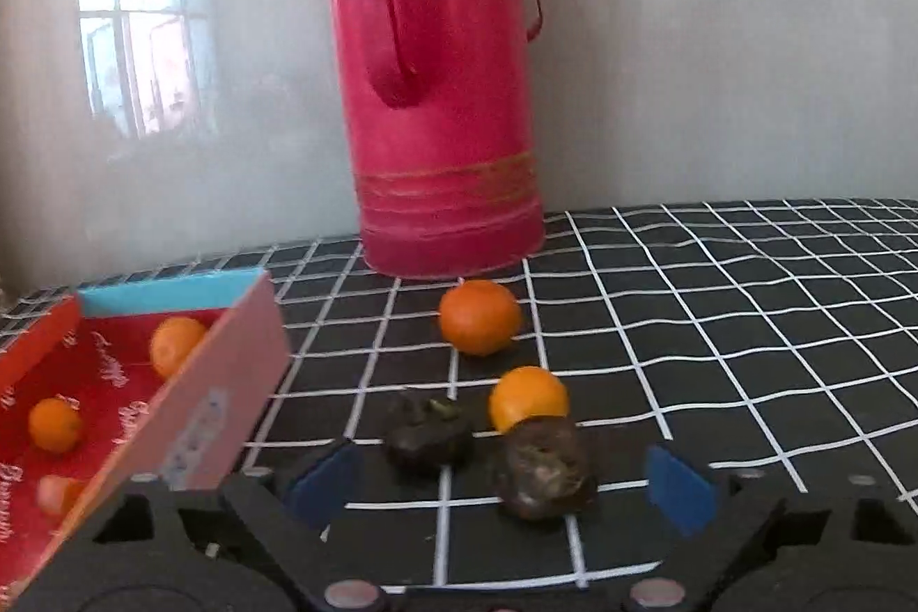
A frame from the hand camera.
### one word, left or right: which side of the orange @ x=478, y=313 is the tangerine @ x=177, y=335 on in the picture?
Left

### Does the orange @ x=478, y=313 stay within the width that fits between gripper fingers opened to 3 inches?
Yep

